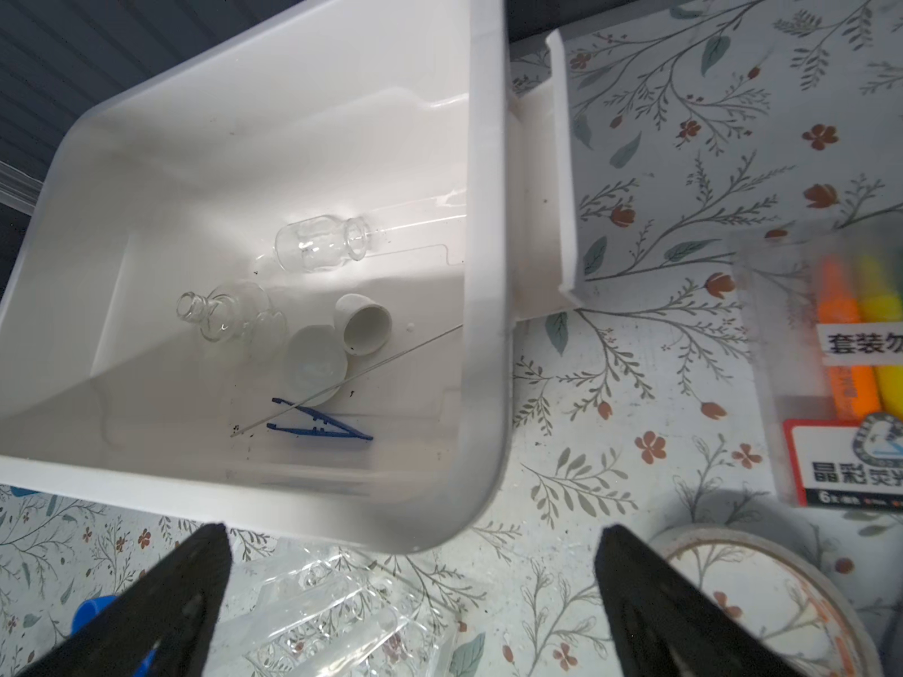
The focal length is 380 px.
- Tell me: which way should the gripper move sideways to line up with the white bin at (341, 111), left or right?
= left
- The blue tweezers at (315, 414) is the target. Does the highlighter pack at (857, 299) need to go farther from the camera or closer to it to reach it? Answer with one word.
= farther
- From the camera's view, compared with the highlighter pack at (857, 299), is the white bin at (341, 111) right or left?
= left
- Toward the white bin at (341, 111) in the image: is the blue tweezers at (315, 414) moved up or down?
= up
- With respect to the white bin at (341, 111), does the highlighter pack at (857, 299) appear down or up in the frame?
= down
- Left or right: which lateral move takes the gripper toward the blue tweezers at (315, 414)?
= left
